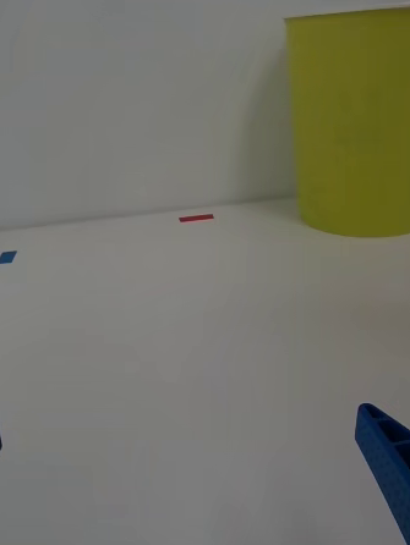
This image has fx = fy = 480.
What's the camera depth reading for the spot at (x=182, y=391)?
approximately 329mm
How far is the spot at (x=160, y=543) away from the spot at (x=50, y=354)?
approximately 192mm
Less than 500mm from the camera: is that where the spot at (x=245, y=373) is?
yes
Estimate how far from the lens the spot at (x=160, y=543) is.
approximately 229mm
